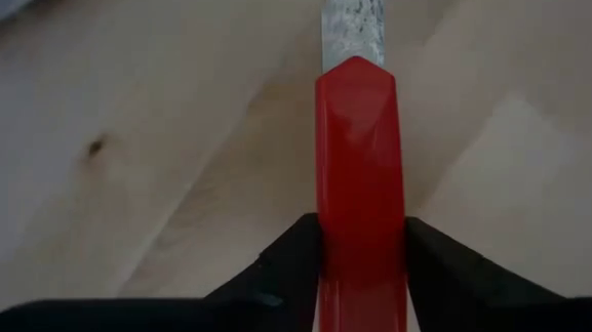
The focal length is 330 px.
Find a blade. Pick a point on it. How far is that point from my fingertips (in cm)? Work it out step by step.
Where the fingertips would meet: pixel (361, 231), depth ≈ 11.0 cm
Blade: pixel (352, 12), depth ≈ 10.3 cm
Forward = object depth - fingertip depth = 10.3 - 11.0 = -0.7 cm
Right of the fingertips ≈ -0.3 cm
Down from the fingertips ≈ -6.9 cm
Total distance = √(forward² + right² + down²) = √((-0.7)² + (-0.3)² + (-6.9)²) = 6.9 cm
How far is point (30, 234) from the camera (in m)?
0.124
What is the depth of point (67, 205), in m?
0.123
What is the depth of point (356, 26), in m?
0.102
